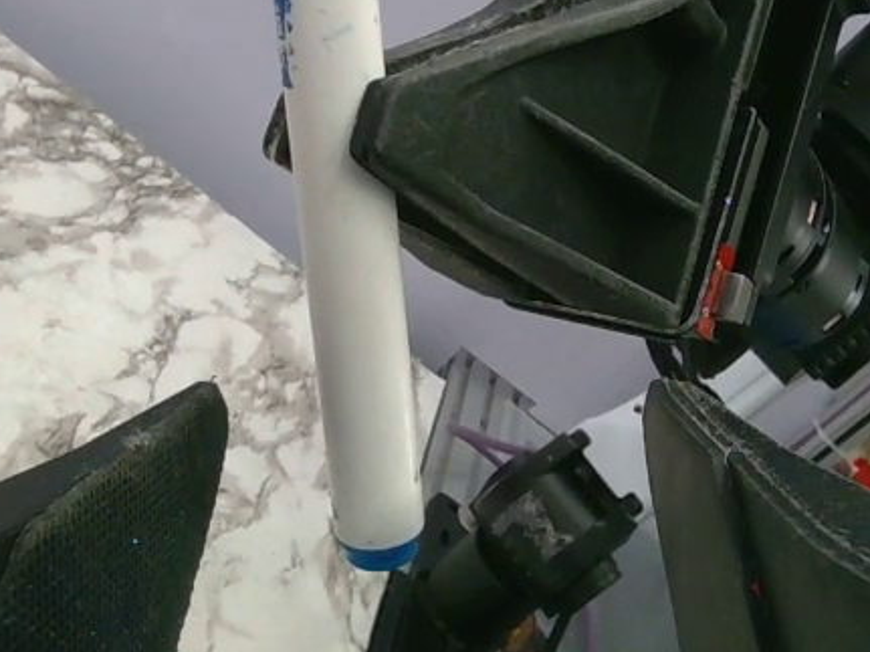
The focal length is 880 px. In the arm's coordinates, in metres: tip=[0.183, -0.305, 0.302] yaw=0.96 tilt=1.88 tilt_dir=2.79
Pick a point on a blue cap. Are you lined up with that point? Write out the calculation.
Blue cap: pixel (376, 562)
Where the gripper would land, going straight down: below the picture
Offset right in the picture ≈ 0.007 m
Offset up in the picture ≈ -0.015 m (as if seen from straight overhead; perspective puts the point's pixel above the landing spot)
Picture right, in the arm's axes = (cos(yaw), sin(yaw)) = (cos(0.96), sin(0.96)) = (0.574, 0.819)
Picture up, in the arm's axes = (-sin(yaw), cos(yaw)) = (-0.819, 0.574)
Move = offset right · picture right + offset up · picture up = 0.007 · (0.574, 0.819) + (-0.015) · (-0.819, 0.574) = (0.016, -0.003) m
New position = tip + move = (0.183, -0.305) + (0.016, -0.003) = (0.199, -0.308) m
Distance to move = √(0.016² + (-0.003)²) = 0.016 m
Lined up (within 0.02 m)? 0.016 < 0.02, so yes
